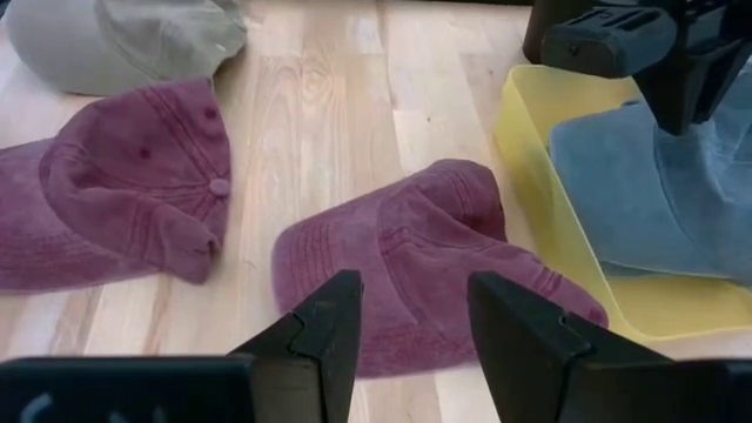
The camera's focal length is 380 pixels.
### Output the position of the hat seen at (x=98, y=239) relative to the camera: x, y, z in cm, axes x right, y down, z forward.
-19.5, 1.7, 26.2

